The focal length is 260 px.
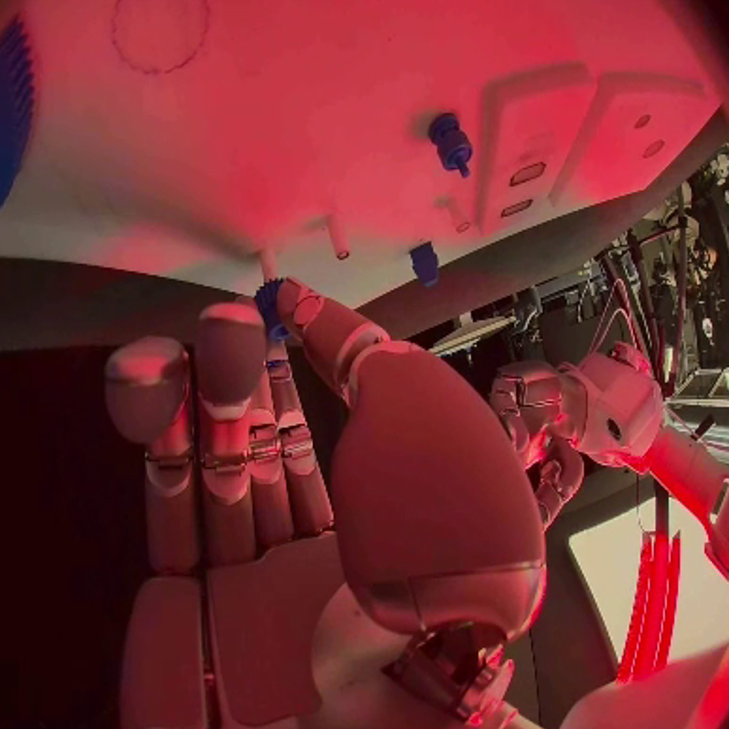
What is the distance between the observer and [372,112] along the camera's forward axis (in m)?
0.078

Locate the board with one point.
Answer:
[306,89]

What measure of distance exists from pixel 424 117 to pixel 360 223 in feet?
0.221

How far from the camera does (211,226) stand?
9.7cm

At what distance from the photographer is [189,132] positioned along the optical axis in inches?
2.19

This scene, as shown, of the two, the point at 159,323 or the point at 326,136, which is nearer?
the point at 326,136

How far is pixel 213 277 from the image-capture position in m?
0.131

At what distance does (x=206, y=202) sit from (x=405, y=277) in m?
0.205

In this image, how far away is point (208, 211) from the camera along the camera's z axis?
8.9cm

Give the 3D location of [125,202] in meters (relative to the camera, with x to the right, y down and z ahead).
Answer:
(-0.085, -0.051, 0.060)

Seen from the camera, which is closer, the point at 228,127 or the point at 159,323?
the point at 228,127

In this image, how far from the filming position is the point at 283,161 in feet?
0.279

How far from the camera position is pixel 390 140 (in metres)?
0.094

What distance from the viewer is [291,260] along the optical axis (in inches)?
6.09

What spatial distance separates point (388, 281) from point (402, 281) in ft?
0.060

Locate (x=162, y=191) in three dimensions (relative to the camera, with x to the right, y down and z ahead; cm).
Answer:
(-7.2, -5.4, 6.7)

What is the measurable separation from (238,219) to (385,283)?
174 mm

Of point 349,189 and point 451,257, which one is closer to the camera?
point 349,189
